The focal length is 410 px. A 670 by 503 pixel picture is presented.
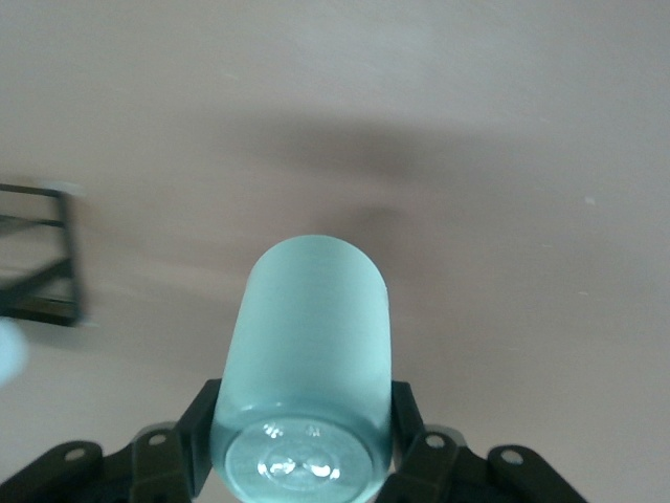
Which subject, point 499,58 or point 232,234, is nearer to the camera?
point 499,58

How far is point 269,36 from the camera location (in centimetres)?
28.2

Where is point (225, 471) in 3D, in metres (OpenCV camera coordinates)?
(-0.034, 0.066, 0.122)

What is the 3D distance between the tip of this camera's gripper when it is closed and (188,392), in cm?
30.3

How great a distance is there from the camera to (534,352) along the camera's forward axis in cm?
36.1

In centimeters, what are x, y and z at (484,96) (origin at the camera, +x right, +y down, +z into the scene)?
(10.3, -11.0, 28.4)

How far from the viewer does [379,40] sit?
0.277 metres

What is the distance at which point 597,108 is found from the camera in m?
0.280

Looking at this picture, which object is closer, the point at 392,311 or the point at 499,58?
the point at 499,58

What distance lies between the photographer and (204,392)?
142 millimetres

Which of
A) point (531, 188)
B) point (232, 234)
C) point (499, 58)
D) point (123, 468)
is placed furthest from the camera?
point (232, 234)

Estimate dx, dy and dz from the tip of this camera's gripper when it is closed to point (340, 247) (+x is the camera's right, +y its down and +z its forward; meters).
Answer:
(0.012, -0.062, 0.018)

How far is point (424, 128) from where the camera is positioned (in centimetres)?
29.6

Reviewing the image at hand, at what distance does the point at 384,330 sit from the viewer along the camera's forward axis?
16.1 centimetres

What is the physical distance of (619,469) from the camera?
405 mm

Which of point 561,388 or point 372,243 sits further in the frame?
point 561,388

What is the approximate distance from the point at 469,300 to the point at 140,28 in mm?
329

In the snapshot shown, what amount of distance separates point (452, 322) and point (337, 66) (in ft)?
0.751

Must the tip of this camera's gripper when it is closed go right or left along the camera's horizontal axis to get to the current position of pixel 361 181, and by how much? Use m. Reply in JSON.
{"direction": "right", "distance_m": 0.029}

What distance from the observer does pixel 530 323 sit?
350 mm

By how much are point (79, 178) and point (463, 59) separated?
12.46 inches

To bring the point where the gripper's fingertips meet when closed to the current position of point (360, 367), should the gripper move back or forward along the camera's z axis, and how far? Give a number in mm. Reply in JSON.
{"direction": "back", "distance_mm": 35}

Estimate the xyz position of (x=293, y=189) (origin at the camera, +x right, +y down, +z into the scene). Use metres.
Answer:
(-0.035, -0.051, 0.323)

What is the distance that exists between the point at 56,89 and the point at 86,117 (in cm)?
2.9

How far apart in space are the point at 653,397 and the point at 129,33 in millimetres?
533

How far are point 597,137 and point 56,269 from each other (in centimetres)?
45.0

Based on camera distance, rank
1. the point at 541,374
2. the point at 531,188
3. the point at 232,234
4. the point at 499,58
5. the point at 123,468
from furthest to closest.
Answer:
the point at 541,374 → the point at 232,234 → the point at 531,188 → the point at 499,58 → the point at 123,468
